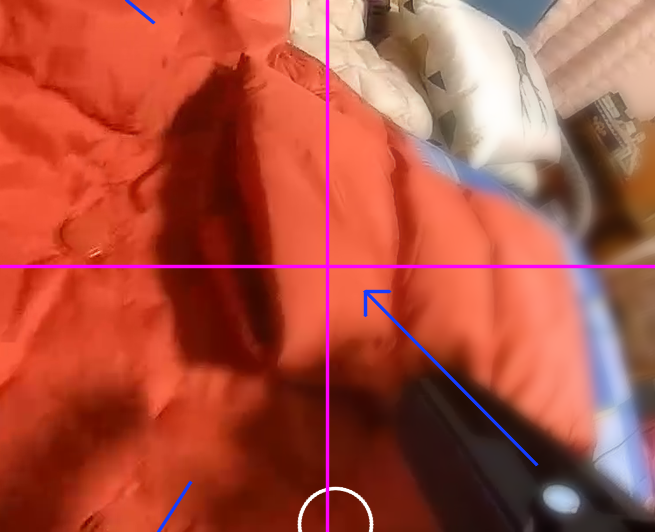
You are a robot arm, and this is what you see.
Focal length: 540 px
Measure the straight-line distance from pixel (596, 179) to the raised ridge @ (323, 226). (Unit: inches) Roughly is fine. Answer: 79
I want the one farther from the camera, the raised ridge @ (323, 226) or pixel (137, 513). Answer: raised ridge @ (323, 226)
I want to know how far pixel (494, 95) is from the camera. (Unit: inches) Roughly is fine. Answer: 34
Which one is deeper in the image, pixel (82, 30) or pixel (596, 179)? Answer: pixel (596, 179)
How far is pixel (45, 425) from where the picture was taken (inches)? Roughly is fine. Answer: 5
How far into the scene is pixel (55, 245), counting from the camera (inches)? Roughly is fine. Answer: 6
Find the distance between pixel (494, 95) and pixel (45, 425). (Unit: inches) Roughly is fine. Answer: 34
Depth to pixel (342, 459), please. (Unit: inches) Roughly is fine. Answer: 8
